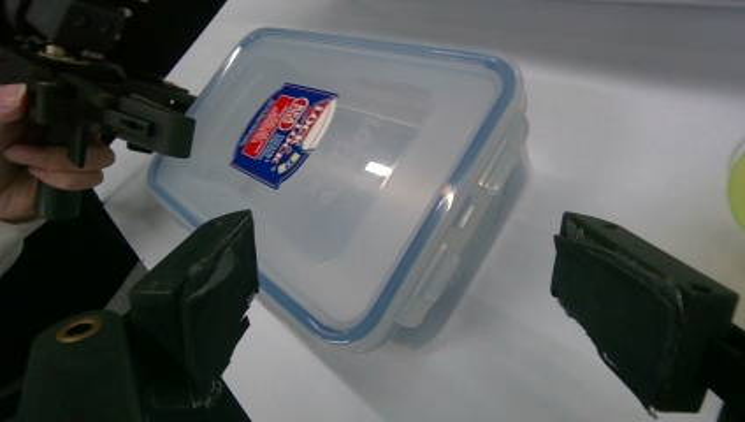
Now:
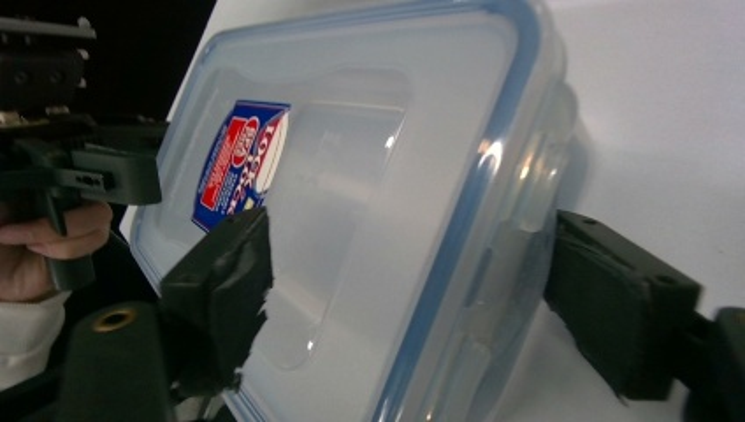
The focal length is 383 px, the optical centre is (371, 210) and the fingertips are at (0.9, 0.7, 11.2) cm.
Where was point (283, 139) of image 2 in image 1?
[330, 117]
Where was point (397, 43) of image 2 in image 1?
[427, 69]
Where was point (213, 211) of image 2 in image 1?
[256, 160]
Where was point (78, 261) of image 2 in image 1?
[71, 194]
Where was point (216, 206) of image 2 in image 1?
[260, 156]
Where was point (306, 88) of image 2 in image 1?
[352, 86]
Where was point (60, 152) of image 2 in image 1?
[108, 94]
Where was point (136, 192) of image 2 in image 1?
[169, 144]
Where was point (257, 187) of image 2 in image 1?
[304, 146]
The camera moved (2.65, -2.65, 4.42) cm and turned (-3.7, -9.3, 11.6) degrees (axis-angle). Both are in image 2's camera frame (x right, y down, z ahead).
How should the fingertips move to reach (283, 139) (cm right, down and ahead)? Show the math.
Match in image 1: (330, 117)
Lens distortion: small
With the camera's turn undone = (330, 117) rotated by (3.7, 9.3, -11.6) degrees = (371, 95)
Shift in x = 371 - 283 = 88 px
Pixels from centre = 371 - 371 = 0 px
Depth = (focal length * move right - pixels from centre * move ahead) / shift = (383 * 2.65 - 0 * 4.42) / 88 = (1014.95 - 0) / 88 = 1014.95 / 88 = 11.5 cm
Right of the camera = (x - centre x) * depth / focal length = (283 - 371) * 11.5 / 383 = -2.6 cm
Down from the camera = (y - centre y) * depth / focal length = (139 - 210) * 11.5 / 383 = -2.1 cm
Offset = (right, down, depth) - fingertips = (-2.6, -2.1, 11.5) - (0.9, 0.7, 11.2) = (-3.5, -2.8, 0.3) cm
Would the fingertips close on that exact spot? no
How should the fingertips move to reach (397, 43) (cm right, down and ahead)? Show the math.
Match in image 1: (427, 69)
Lens distortion: small
With the camera's turn undone = (427, 69) rotated by (3.7, 9.3, -11.6) degrees = (460, 20)
Shift in x = 460 - 397 = 63 px
Pixels from centre = 460 - 371 = 89 px
Depth = (focal length * move right - pixels from centre * move ahead) / shift = (383 * 2.65 - 89 * 4.42) / 63 = (1014.95 - 393.38) / 63 = 621.57 / 63 = 9.9 cm
Right of the camera = (x - centre x) * depth / focal length = (397 - 371) * 9.9 / 383 = 0.7 cm
Down from the camera = (y - centre y) * depth / focal length = (43 - 210) * 9.9 / 383 = -4.3 cm
Offset = (right, down, depth) - fingertips = (0.7, -4.3, 9.9) - (0.9, 0.7, 11.2) = (-0.2, -5.0, -1.3) cm
Would the fingertips close on that exact spot? no
